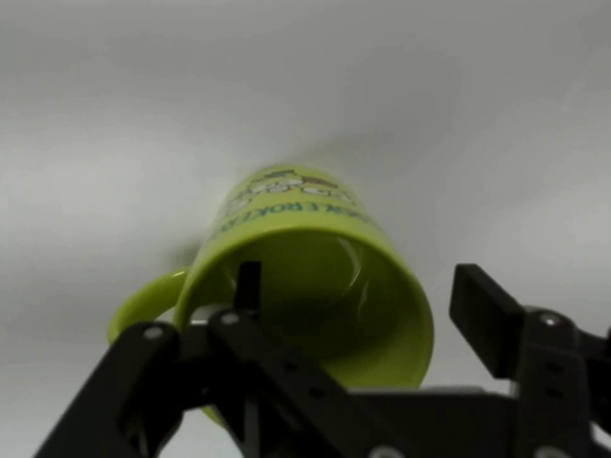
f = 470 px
Input: Tell me the distance from the camera to the cup near x=304, y=254. No need to be exact. Tell me briefly.
Output: It's roughly 24 centimetres from the lens.
Input: Estimate depth: point x=307, y=183. No need to be exact. Tell me briefly.
Output: About 19 centimetres.
Input: what is distance of point x=594, y=274 to the camera
No need to be exact. Tell me briefly.
Output: It's about 26 centimetres away.
Input: How far from the camera would you say point x=469, y=48 is? No need to be exact. Tell me briefly.
Output: Maybe 22 centimetres.
Input: Is point x=17, y=81 or is point x=90, y=260 the farther one from the camera? Tell me briefly.
Output: Point x=90, y=260 is farther.
Input: How far from the camera would you say point x=591, y=215 is? No need to be exact. Tell me briefly.
Output: It's 25 centimetres away.
Input: please estimate depth for point x=540, y=91
No need to be exact. Tell me briefly.
Output: About 22 centimetres.
Input: What is the distance between point x=469, y=48 and point x=540, y=91, measured point to point? No need to be exact. Tell me briefly.
Output: They're about 4 centimetres apart.
